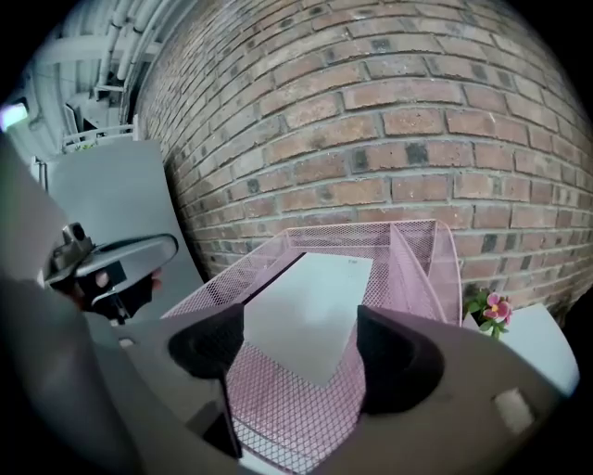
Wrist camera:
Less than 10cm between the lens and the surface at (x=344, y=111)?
No
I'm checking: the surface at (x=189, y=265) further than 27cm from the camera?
Yes
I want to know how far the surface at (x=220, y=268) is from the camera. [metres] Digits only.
0.615
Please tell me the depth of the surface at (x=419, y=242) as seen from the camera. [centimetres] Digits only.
22.4
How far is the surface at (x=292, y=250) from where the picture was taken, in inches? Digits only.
14.2
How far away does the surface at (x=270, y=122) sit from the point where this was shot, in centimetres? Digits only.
26.3
